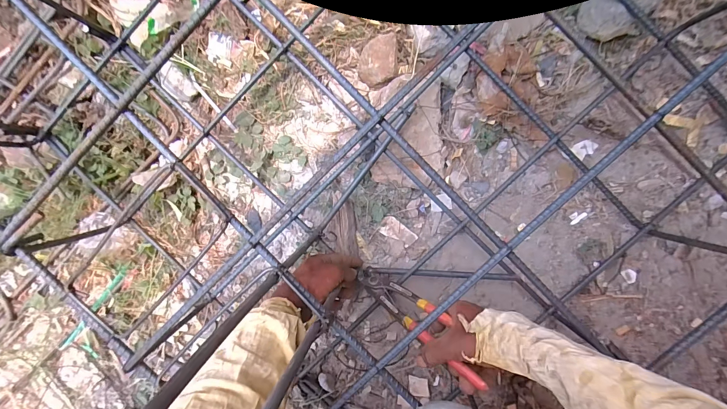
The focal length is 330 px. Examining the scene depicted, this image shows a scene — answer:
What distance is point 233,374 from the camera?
276mm

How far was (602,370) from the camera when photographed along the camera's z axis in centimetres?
27.6

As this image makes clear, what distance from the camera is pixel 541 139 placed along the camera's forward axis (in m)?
0.524

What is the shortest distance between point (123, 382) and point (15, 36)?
62.5 cm

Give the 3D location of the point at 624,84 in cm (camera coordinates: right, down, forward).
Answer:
(25.0, -11.5, 31.3)

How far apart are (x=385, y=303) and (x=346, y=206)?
169mm

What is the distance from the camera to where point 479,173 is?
53.7cm

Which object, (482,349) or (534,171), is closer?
(482,349)

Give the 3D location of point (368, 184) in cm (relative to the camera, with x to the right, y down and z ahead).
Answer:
(0.8, -3.3, 55.2)

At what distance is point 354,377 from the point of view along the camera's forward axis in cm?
55.1

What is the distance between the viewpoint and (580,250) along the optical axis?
0.522 meters

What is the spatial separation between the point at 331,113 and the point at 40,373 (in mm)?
683

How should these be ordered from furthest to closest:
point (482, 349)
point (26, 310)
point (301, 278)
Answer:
point (26, 310) > point (301, 278) > point (482, 349)

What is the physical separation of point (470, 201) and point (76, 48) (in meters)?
0.695

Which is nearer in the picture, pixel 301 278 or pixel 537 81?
pixel 301 278

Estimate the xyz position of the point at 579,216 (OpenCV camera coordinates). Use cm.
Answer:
(34.7, 1.9, 52.6)

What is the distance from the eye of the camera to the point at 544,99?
519 mm

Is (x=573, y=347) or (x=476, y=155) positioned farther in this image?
(x=476, y=155)

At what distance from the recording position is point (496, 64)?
497mm

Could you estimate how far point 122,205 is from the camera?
1.875 feet

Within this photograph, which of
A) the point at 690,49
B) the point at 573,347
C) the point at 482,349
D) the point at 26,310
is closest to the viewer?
the point at 573,347

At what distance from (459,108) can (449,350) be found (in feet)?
1.192

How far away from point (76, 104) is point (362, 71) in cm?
48.0
